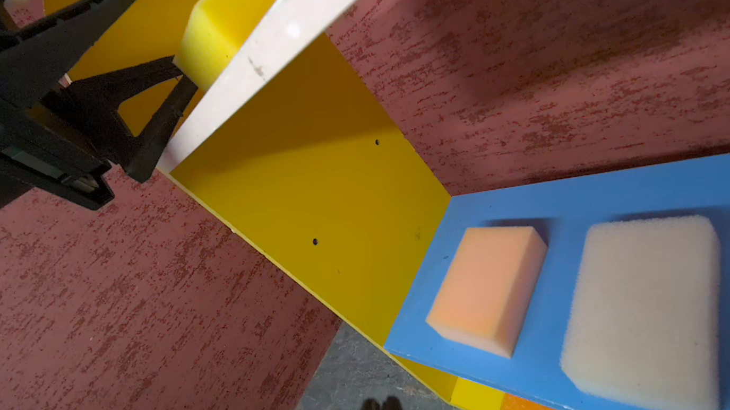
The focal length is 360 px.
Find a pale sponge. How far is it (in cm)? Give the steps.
Location: (642, 333)
Edges: (639, 406), (641, 220)
Size in the image = sqrt((641 - 639)^2 + (406 - 220)^2) = 186 px
True size ≈ 11.2 cm
Distance = focal length * true size / size in the image = 360 * 11.2 / 186 = 21.7 cm
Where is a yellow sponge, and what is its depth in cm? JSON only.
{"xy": [228, 12], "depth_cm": 16.0}
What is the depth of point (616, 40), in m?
0.349
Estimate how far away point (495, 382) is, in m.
0.276
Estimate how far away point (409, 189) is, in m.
0.423
